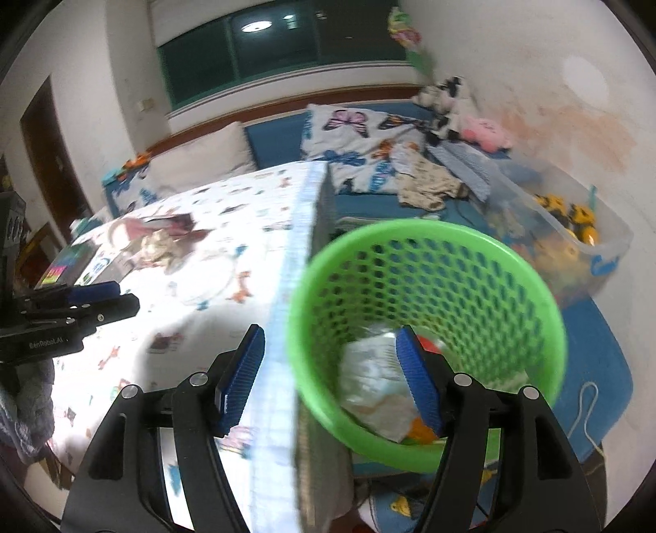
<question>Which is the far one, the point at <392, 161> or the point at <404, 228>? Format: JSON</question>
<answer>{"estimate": "point at <392, 161>"}</answer>
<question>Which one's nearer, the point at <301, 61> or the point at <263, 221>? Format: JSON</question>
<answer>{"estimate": "point at <263, 221>"}</answer>
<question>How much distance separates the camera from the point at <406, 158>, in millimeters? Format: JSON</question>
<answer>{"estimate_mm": 983}</answer>
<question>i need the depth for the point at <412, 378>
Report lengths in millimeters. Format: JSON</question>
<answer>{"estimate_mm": 91}</answer>
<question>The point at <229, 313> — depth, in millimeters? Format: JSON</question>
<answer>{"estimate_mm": 249}</answer>
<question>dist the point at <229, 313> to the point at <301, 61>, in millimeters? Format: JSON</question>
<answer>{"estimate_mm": 2077}</answer>
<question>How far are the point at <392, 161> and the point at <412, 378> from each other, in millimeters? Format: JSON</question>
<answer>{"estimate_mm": 1055}</answer>
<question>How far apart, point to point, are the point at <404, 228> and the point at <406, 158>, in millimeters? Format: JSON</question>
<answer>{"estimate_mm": 838}</answer>
